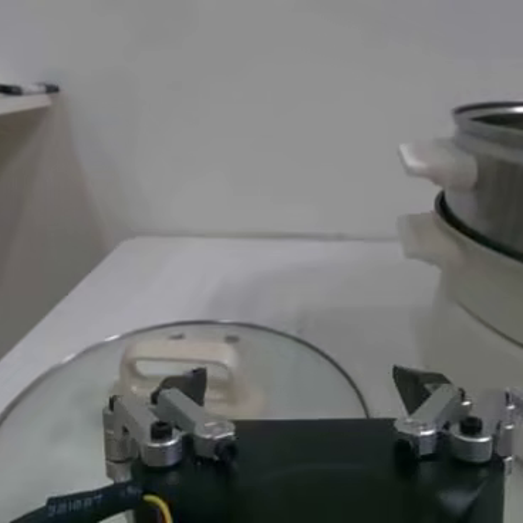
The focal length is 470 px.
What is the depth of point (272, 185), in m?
0.69
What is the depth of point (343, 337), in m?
0.47
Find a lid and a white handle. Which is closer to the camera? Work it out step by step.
Lid: at (277, 378), depth ≈ 40.2 cm
White handle: at (435, 161), depth ≈ 31.2 cm
Depths: 31.2 < 40.2
Answer: white handle
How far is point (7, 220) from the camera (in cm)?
74.3
